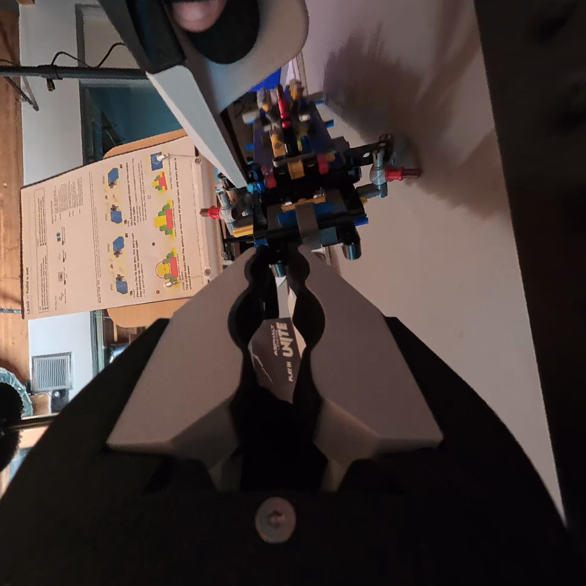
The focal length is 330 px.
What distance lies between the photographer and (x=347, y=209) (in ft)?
0.473

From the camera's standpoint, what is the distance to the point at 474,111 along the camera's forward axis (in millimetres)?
125

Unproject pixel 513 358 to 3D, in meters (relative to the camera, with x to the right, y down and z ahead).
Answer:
(0.077, 0.023, 0.119)

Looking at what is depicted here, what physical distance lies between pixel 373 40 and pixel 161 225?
48.1 cm

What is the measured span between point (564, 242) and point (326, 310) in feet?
0.190

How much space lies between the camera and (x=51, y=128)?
3887 mm

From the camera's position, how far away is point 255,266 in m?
0.120

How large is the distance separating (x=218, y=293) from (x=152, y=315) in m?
0.532

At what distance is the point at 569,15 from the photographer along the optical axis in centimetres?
7.0

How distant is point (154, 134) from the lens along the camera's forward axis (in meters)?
4.542

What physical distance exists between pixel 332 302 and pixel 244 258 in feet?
0.127

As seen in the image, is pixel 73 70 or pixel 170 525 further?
pixel 73 70

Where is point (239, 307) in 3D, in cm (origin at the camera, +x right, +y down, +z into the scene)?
(-1.6, 0.4, 9.8)

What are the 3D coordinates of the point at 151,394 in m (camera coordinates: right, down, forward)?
(-0.031, 0.022, 0.073)

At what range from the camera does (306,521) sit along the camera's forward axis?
0.165 feet

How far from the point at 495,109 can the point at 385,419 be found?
88 mm

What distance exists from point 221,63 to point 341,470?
13.8cm

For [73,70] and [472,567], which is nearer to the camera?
[472,567]

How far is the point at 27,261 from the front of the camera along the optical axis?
676mm

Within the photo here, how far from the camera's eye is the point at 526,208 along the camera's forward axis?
0.086m
